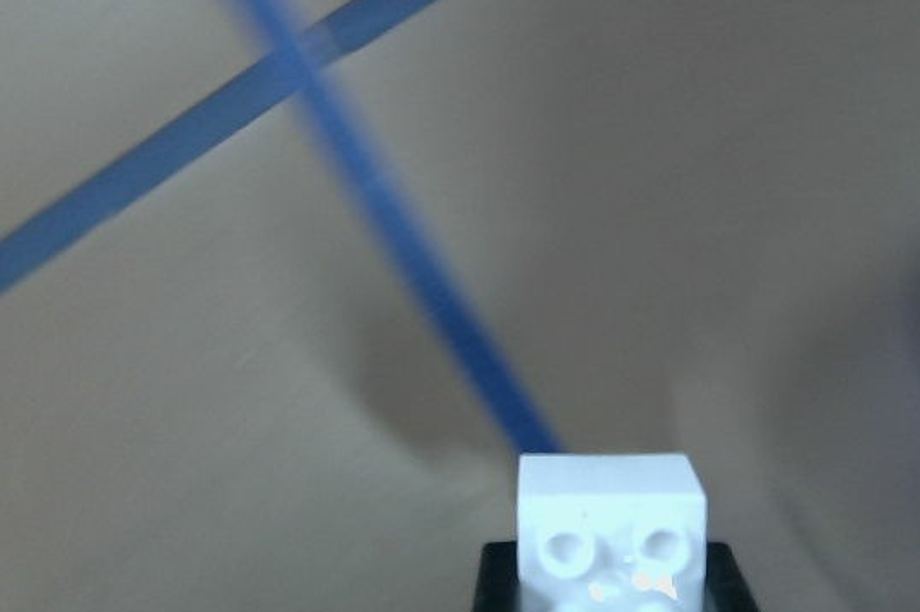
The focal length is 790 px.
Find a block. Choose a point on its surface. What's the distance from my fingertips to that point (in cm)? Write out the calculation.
Where the fingertips would meet: at (613, 583), depth ≈ 16.0 cm
Block: at (609, 525), depth ≈ 14.1 cm
Forward = object depth − fingertip depth = 14.1 − 16.0 = -1.9 cm
Right of the fingertips ≈ -0.2 cm
Down from the fingertips ≈ -1.7 cm
Total distance = √(forward² + right² + down²) = √((-1.9)² + (-0.2)² + (-1.7)²) = 2.6 cm
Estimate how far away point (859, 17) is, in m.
0.190
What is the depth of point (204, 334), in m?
0.195
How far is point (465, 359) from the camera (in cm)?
19.6
